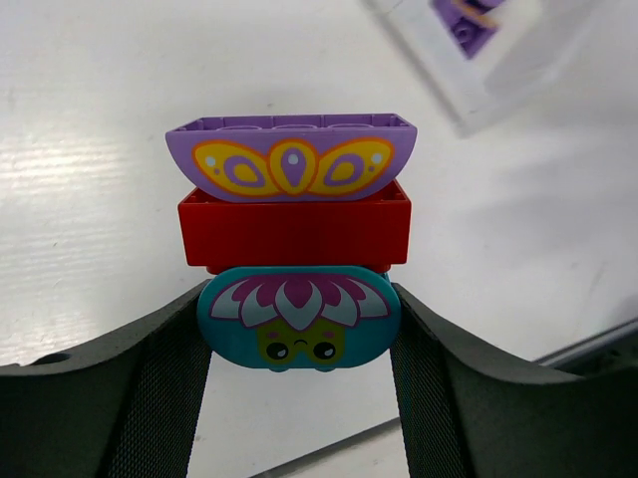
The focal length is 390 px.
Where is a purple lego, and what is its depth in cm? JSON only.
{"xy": [286, 158], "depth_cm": 9.8}
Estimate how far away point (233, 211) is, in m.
0.106
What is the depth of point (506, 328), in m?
0.399
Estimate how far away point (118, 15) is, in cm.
24.8
